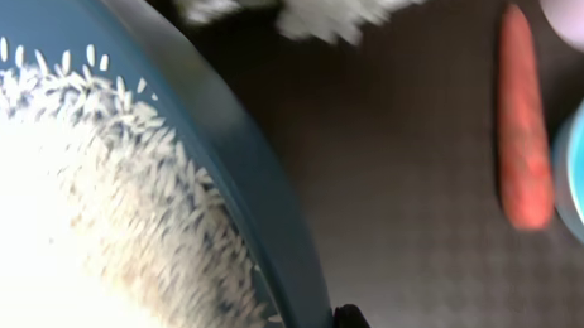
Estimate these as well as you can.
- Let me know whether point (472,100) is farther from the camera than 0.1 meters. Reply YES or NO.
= YES
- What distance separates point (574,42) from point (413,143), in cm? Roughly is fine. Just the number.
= 12
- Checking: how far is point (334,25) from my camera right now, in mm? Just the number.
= 257
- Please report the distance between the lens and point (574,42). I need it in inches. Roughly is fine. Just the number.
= 10
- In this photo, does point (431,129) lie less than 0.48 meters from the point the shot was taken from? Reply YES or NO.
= YES
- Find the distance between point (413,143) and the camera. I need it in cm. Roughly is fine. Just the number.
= 25
